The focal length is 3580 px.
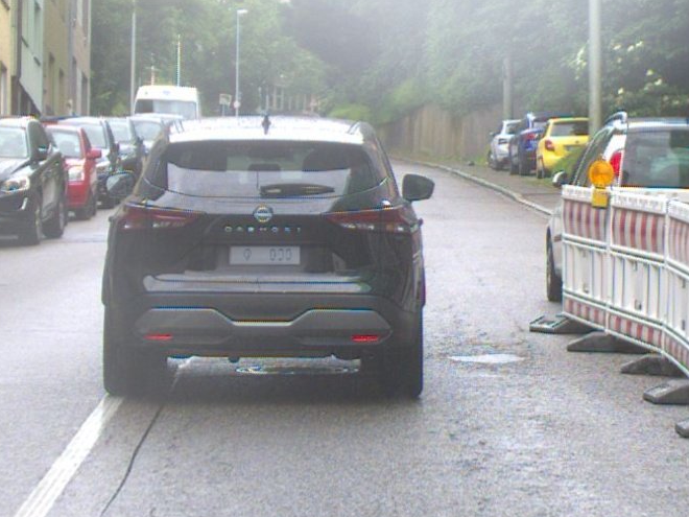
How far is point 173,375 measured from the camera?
20.0m

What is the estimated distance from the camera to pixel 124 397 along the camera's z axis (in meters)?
20.1

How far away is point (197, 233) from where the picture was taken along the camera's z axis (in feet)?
63.4

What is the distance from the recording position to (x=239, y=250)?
19022 mm

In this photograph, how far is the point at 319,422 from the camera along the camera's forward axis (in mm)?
18883

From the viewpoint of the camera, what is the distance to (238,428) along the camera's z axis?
62.7 feet

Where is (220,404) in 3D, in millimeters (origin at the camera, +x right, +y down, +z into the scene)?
(-677, 789, 19513)

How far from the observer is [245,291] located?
63.5 ft

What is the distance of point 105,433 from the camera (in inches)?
717

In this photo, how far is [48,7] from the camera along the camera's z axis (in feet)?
260

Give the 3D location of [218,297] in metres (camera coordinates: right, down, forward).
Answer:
(-0.68, 0.21, 19.36)
